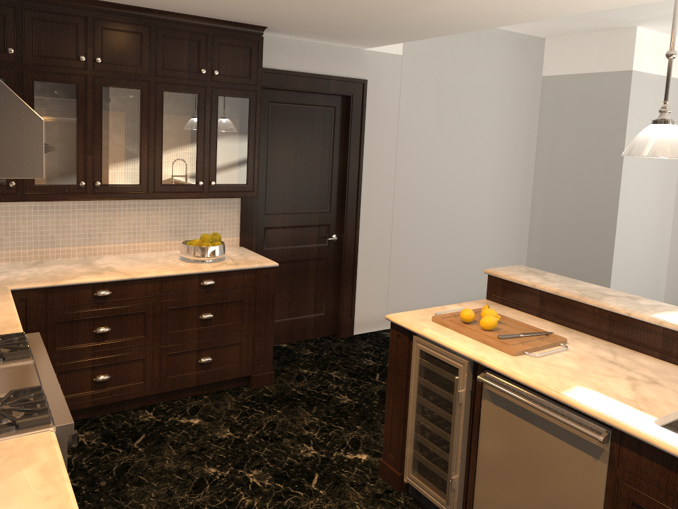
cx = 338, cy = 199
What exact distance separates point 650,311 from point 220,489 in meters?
2.29

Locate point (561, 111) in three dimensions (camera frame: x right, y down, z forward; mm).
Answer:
(2370, -940, 6237)

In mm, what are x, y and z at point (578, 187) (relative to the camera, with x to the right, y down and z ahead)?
(2489, -118, 6079)

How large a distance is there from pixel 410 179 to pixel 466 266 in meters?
1.24

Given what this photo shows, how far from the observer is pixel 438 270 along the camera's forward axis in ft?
19.4

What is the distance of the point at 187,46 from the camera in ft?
13.1

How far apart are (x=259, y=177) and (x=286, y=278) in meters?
0.93

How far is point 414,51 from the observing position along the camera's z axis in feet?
17.8

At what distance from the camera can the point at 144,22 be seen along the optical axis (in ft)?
12.5

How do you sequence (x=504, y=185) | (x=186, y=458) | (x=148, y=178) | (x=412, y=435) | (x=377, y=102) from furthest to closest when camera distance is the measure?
(x=504, y=185)
(x=377, y=102)
(x=148, y=178)
(x=186, y=458)
(x=412, y=435)

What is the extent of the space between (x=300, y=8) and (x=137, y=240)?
203 centimetres

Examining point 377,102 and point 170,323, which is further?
point 377,102

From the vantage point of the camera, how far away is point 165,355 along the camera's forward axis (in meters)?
3.83

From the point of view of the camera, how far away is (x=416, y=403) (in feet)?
9.56

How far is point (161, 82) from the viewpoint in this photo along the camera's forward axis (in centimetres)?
391

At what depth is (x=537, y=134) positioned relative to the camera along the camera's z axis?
649 centimetres

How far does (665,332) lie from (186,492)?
2.43m

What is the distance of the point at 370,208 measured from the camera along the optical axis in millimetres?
5363

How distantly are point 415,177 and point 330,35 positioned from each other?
1.73m

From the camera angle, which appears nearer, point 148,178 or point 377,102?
point 148,178

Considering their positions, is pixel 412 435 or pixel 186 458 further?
pixel 186 458

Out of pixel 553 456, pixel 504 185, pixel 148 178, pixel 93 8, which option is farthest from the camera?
pixel 504 185

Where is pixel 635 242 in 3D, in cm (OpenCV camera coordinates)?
(303, 45, 596)
